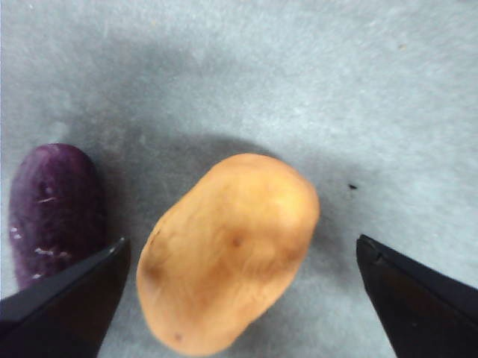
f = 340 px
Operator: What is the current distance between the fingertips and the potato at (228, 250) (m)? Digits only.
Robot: 0.011
